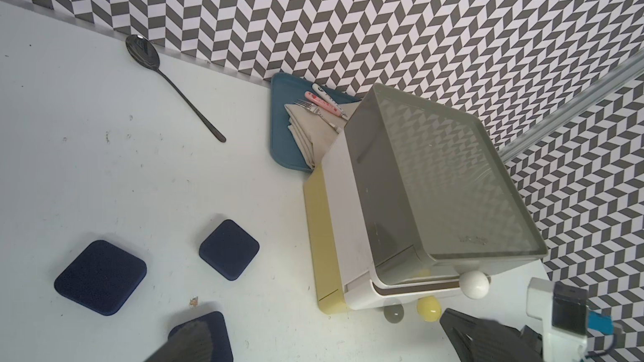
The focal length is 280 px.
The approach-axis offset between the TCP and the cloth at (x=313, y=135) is 41.3 cm.
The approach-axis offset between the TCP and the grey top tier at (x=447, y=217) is 17.0 cm.
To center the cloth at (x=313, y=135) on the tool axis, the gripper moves 2.4 cm left and 8.8 cm down.
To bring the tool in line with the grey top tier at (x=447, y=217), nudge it right.
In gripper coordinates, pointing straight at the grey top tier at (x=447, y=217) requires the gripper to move down.
